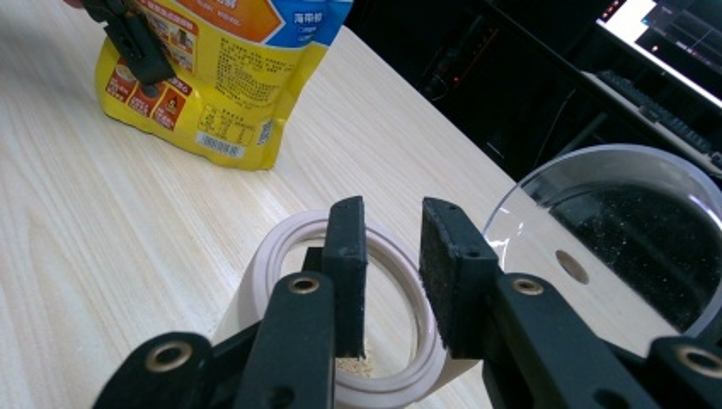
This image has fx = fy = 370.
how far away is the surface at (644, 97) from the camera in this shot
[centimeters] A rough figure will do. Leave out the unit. 130
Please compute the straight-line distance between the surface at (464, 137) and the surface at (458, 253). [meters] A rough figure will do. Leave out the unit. 0.53
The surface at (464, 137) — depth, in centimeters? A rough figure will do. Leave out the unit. 57
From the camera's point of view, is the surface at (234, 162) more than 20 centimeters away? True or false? true
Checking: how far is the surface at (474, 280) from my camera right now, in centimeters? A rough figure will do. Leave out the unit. 8
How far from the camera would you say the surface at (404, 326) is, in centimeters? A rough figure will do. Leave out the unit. 26
